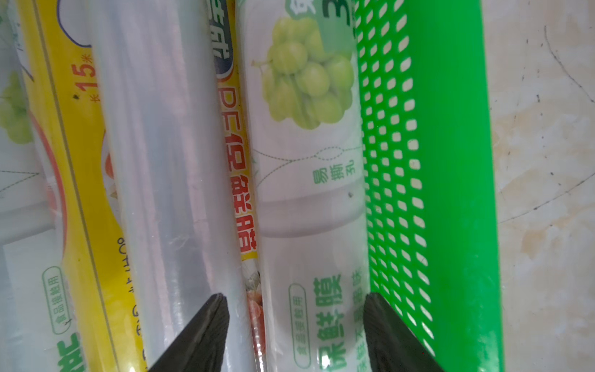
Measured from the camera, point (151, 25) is 7.8 cm away.
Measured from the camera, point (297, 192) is 8.2 cm away.
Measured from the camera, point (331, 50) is 7.7 cm away.
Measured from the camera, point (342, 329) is 8.6 cm away.
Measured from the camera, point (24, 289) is 10.6 cm away.
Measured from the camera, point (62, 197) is 9.6 cm away.
